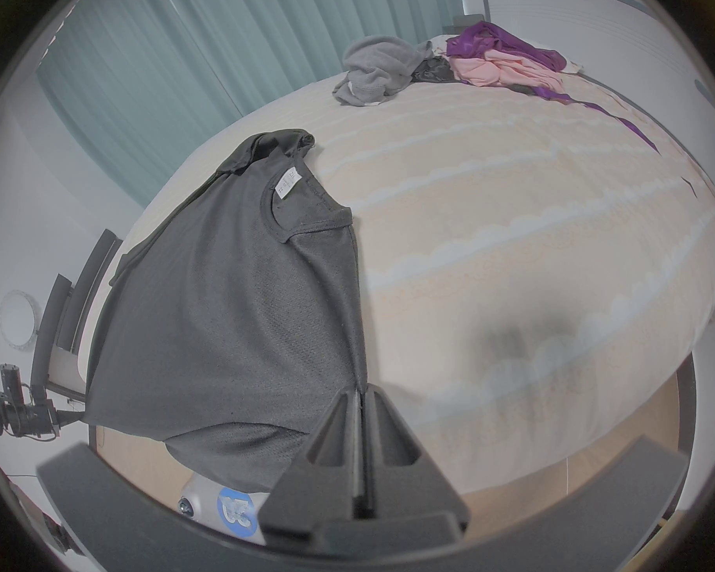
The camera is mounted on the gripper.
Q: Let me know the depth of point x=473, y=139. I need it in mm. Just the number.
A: 162
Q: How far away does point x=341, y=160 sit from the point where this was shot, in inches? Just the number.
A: 7.9
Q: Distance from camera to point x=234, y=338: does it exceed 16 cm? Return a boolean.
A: False
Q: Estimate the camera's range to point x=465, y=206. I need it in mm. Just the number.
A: 127
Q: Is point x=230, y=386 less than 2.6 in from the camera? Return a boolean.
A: False
